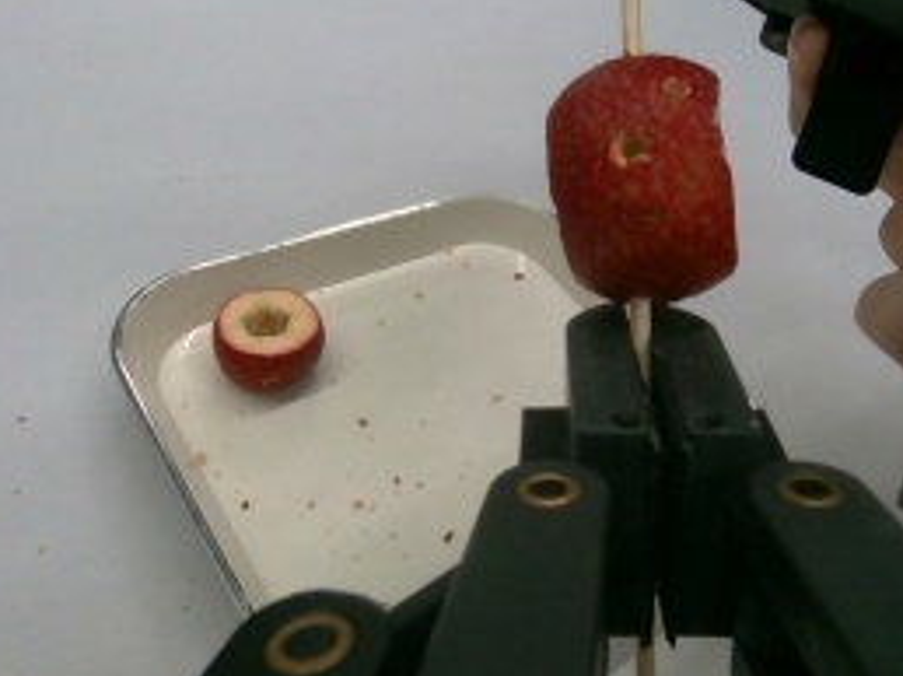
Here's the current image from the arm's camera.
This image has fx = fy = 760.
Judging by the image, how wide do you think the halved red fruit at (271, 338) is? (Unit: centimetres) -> 3 centimetres
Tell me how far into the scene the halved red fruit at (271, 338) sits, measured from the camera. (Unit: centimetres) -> 20 centimetres
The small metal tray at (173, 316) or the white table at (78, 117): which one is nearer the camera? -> The small metal tray
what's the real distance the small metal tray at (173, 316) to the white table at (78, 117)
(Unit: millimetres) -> 124 millimetres
